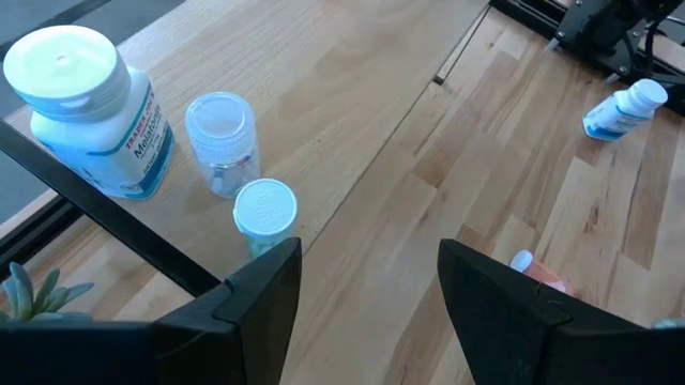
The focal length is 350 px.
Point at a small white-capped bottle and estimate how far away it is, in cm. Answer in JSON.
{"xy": [624, 111], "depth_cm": 44.1}
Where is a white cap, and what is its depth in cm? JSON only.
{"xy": [264, 210], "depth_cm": 14.7}
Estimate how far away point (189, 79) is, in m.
0.24
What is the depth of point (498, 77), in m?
0.51
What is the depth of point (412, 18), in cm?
30.1
